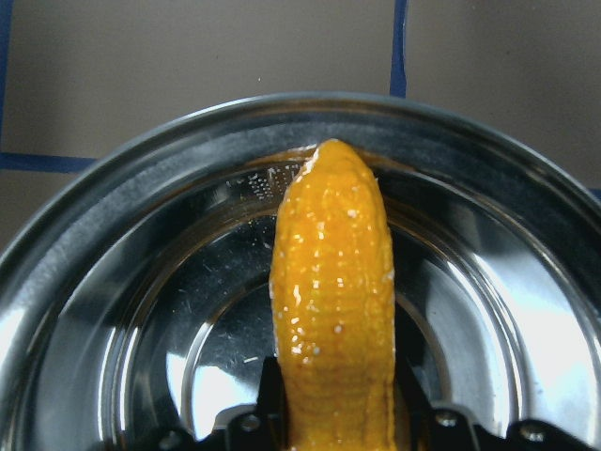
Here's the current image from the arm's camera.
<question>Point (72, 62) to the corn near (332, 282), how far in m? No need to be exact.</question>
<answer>0.23m</answer>
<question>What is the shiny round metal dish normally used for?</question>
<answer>Holding or serving food</answer>
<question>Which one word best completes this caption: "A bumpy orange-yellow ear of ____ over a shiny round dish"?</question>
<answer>corn</answer>
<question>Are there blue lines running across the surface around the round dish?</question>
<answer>Yes, blue lines run across the surface.</answer>
